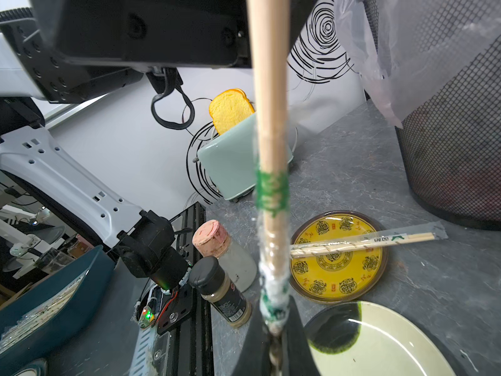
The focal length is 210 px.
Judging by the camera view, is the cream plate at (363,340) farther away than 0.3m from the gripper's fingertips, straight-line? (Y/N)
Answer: N
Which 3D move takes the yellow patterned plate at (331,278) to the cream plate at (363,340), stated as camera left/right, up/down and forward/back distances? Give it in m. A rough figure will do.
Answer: right: 0.01, down: 0.03 and back: 0.07
